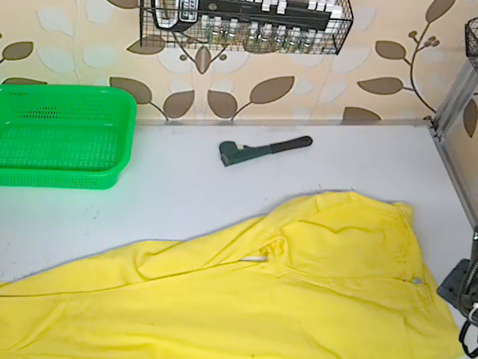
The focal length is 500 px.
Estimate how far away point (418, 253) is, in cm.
95.3
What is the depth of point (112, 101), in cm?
116.8
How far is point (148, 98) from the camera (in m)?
1.207
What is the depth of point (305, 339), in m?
0.887
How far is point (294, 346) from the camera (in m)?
0.871
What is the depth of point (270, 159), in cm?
116.7
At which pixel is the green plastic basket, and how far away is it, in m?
(20, 136), 1.205 m
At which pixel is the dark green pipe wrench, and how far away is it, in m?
(230, 153), 1.156 m
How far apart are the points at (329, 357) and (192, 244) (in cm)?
31.6
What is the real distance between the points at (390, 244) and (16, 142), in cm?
85.1
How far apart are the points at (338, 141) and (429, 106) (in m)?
0.251
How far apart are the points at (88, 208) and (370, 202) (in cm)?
58.5
